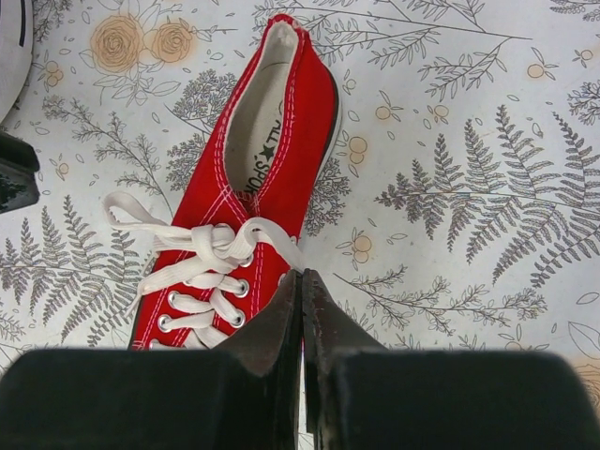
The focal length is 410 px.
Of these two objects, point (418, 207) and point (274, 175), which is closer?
point (274, 175)

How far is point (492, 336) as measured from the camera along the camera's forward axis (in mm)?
232

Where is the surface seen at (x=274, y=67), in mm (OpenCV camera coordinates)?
(-12, -73, 189)

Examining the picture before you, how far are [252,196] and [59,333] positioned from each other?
187mm

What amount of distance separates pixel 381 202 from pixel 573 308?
123 millimetres

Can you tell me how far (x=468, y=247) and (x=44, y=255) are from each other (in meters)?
0.28

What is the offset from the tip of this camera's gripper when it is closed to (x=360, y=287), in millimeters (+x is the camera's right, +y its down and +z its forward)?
(36, 18, 97)

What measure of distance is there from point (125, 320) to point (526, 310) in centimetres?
25.3

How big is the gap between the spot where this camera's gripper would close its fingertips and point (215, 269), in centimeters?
7.2

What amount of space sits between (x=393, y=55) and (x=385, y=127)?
1.70 inches

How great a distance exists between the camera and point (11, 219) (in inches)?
11.43

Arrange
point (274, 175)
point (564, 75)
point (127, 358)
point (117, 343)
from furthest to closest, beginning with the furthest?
point (117, 343) > point (564, 75) > point (274, 175) > point (127, 358)

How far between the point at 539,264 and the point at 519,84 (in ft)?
0.34

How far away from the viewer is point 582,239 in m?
0.22

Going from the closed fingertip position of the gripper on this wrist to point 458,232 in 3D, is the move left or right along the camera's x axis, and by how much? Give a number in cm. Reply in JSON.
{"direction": "right", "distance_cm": 9.2}

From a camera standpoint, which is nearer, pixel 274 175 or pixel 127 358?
pixel 127 358

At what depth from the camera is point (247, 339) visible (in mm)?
84

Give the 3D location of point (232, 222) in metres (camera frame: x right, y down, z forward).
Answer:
(-0.033, -0.001, 0.202)

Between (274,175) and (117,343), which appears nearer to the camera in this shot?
(274,175)

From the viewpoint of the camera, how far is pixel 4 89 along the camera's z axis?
0.27 metres

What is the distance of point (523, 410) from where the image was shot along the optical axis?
0.099 feet

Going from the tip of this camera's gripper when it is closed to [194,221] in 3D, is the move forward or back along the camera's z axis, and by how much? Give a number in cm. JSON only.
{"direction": "forward", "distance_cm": 5.8}

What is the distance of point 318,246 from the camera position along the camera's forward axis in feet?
0.82

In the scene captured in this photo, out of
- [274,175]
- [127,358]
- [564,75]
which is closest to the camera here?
[127,358]

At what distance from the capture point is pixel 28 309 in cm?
28.7

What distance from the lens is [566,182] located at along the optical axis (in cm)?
22.6

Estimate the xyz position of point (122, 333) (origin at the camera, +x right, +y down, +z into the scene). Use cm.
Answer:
(-12.0, 7.3, 27.4)
